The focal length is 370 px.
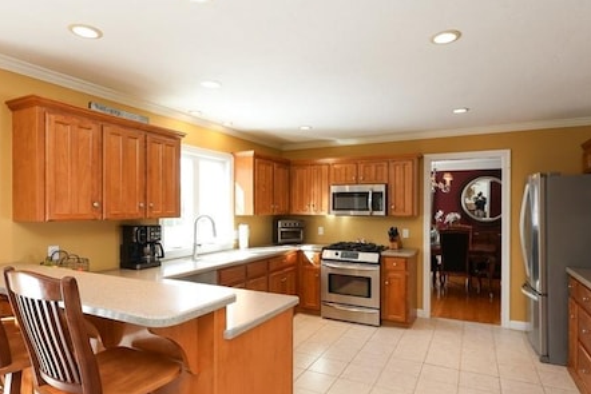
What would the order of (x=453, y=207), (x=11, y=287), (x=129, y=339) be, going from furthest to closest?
1. (x=453, y=207)
2. (x=129, y=339)
3. (x=11, y=287)

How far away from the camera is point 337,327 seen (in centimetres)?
447

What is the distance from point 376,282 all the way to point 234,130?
2.67m

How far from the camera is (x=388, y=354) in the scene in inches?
142

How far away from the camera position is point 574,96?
3.46 m

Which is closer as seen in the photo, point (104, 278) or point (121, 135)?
point (104, 278)

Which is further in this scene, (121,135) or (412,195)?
(412,195)

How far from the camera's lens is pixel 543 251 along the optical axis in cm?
343

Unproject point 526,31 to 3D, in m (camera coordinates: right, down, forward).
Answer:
(1.34, -0.95, 2.25)

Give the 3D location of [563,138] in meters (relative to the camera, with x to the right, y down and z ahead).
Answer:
(3.09, -0.66, 4.32)

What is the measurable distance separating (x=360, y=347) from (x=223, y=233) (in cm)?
224

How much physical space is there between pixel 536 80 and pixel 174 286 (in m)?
3.15

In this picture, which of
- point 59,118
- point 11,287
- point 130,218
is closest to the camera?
point 11,287

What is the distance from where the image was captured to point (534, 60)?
267cm

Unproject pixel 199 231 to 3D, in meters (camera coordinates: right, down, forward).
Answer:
(-1.18, 0.44, 4.52)

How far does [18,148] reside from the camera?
8.53 ft

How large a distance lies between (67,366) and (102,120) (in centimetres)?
213

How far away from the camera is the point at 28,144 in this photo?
255cm

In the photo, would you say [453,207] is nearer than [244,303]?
No

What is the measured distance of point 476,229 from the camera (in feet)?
26.6

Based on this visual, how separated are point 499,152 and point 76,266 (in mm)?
4689

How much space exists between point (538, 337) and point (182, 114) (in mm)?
4274

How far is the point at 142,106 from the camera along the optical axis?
365 cm
